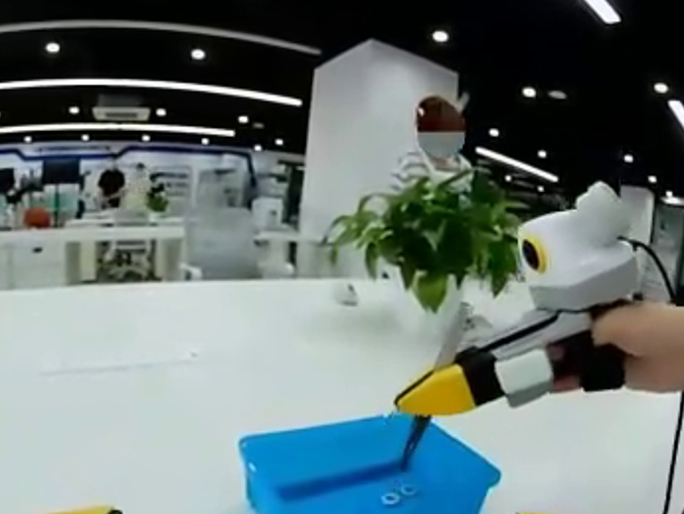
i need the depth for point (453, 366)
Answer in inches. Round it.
10 inches.

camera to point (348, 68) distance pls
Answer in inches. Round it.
Point (348, 68) sits about 132 inches away.

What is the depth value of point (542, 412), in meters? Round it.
It's roughly 0.49 meters from the lens.

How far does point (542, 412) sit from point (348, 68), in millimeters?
Roughly 3399 millimeters in a straight line.

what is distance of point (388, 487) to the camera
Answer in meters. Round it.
Its depth is about 0.32 meters.

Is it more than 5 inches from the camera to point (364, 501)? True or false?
true

